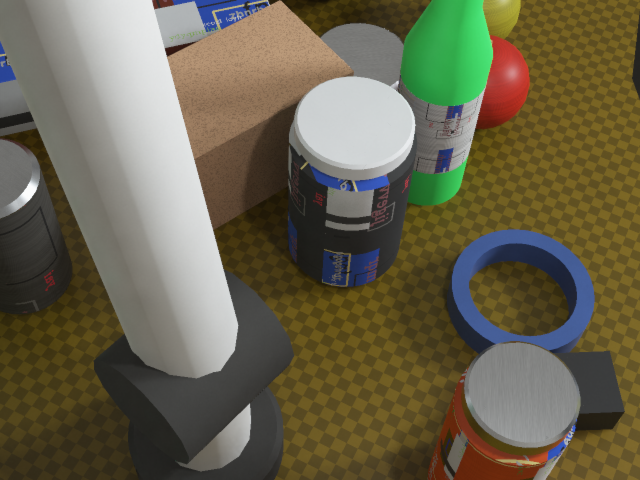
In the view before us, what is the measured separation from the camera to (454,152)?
70.8 centimetres

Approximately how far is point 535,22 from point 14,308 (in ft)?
1.664

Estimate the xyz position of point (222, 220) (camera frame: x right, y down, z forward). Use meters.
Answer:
(-0.073, -0.015, 0.736)

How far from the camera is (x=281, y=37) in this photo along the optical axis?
72.2 cm

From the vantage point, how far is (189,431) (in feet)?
1.636

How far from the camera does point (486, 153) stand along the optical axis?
788 mm

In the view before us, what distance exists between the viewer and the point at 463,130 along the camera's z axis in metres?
0.690

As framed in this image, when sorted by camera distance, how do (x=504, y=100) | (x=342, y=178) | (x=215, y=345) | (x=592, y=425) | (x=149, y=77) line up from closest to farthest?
(x=149, y=77) → (x=215, y=345) → (x=342, y=178) → (x=592, y=425) → (x=504, y=100)

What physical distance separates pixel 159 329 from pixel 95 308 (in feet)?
0.811

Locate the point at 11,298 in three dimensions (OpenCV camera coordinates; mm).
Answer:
(-210, 40, 670)

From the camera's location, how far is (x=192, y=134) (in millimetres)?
668

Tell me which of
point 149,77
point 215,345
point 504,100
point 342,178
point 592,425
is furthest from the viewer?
point 504,100

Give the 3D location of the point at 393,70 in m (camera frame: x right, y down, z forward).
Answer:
(0.059, -0.136, 0.787)

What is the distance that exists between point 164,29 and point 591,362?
408mm

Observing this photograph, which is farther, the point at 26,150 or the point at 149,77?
the point at 26,150

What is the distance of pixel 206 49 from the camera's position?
713 millimetres

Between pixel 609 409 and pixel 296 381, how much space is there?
0.679 feet

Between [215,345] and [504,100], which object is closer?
[215,345]

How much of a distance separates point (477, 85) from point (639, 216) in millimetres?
195

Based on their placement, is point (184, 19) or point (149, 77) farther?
point (184, 19)

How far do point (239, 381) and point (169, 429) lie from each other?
44 mm

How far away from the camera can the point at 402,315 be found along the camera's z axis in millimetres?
703

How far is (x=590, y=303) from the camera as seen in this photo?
0.685 meters
